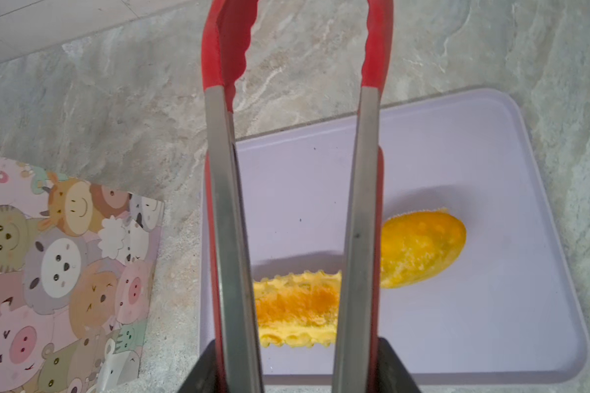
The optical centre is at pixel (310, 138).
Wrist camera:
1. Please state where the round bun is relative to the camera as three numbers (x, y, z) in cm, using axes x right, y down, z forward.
(11.3, 6.8, 30.0)
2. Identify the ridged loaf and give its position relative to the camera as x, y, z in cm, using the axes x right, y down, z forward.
(0.1, 12.7, 33.0)
